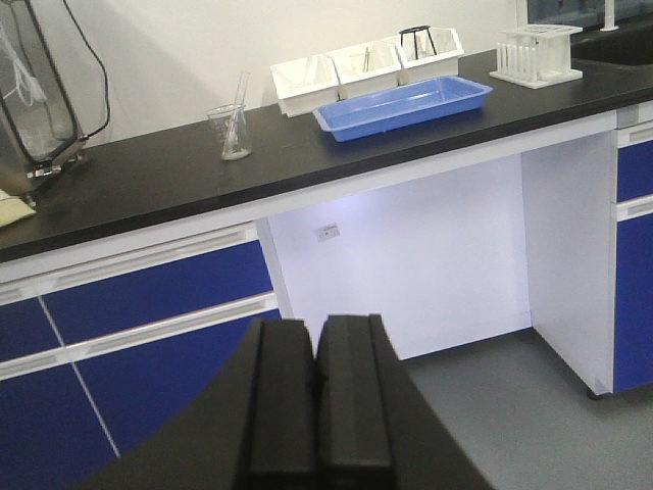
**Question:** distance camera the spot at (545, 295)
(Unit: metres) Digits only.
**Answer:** 1.35

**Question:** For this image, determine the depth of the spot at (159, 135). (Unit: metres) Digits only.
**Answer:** 1.44

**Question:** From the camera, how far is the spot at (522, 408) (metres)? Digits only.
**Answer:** 1.26

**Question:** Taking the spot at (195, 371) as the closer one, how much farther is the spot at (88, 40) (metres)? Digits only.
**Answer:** 0.42

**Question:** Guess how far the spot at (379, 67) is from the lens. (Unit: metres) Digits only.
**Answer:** 1.32

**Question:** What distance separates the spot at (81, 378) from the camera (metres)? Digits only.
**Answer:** 0.94

